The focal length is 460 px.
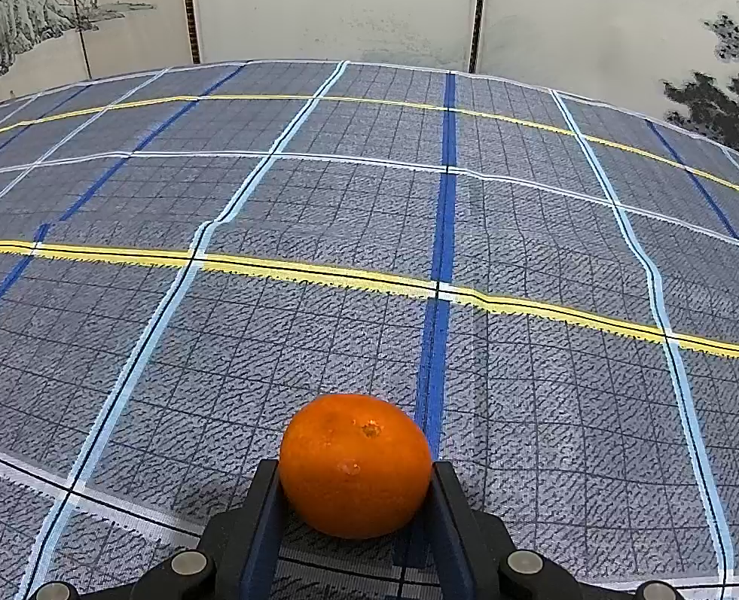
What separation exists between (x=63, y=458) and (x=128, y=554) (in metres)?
0.043

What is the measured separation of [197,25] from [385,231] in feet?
2.475

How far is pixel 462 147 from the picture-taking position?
11.10 inches

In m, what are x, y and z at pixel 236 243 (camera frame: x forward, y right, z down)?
(0.200, -0.059, -0.026)

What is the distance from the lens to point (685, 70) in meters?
0.532

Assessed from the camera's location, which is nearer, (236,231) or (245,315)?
(245,315)

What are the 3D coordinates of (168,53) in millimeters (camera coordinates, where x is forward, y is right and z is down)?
(777, -393, -510)

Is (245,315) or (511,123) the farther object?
(511,123)

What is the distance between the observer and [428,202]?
22.9 cm

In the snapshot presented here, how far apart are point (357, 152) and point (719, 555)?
26.6 centimetres

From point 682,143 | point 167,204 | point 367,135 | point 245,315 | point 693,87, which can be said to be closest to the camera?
point 245,315

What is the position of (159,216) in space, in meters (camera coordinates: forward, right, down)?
(0.218, -0.107, -0.045)

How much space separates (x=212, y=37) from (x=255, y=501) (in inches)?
33.83

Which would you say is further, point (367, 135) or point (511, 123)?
point (511, 123)

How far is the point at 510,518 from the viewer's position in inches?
4.51

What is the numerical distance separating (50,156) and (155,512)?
0.319 m

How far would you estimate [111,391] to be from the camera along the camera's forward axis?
14.1 cm

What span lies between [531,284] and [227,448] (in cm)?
13.5

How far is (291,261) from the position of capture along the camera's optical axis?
0.627ft

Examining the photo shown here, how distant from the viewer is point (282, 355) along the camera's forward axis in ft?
0.508

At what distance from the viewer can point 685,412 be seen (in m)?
0.142

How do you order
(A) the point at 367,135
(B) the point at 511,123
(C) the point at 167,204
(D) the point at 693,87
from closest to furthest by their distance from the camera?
(C) the point at 167,204 → (A) the point at 367,135 → (B) the point at 511,123 → (D) the point at 693,87

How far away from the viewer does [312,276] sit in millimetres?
185
